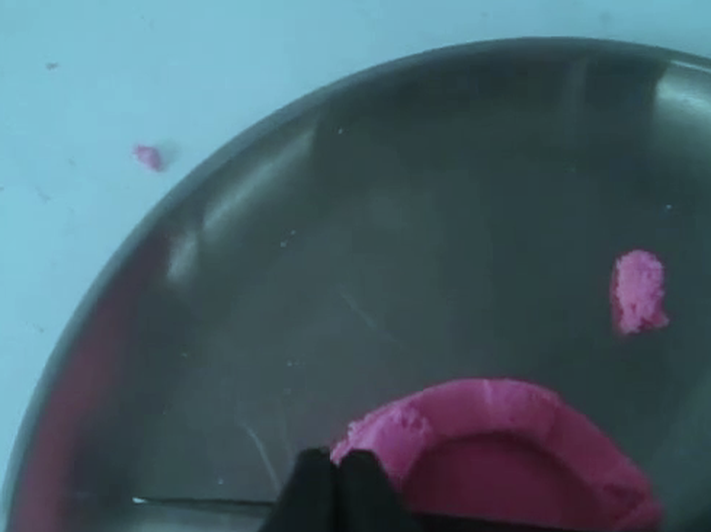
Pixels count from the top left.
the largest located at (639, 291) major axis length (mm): 22
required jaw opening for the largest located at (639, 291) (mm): 14
